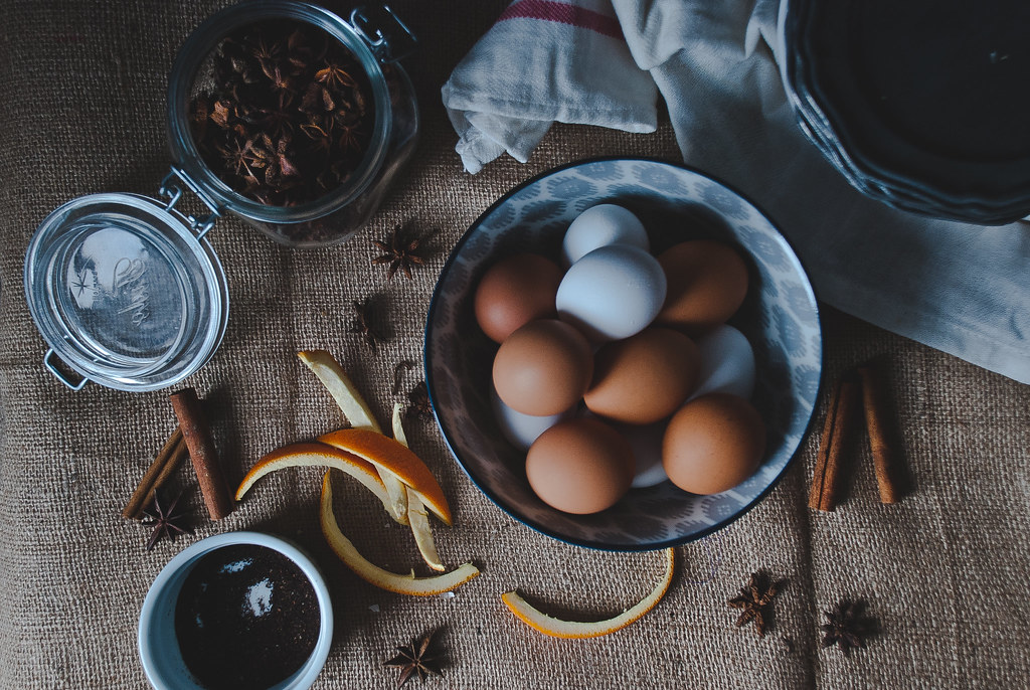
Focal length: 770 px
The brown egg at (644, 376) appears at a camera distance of 321 millimeters.
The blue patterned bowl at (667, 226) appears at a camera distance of 365 millimeters.
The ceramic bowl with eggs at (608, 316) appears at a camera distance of 320 millimeters.
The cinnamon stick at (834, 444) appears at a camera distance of 390 millimeters.
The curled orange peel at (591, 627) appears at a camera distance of 393 millimeters.
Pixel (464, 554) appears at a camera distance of 398 millimeters.
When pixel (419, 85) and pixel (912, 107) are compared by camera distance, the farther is pixel (419, 85).
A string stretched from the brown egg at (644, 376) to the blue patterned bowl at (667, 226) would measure 84 millimeters.
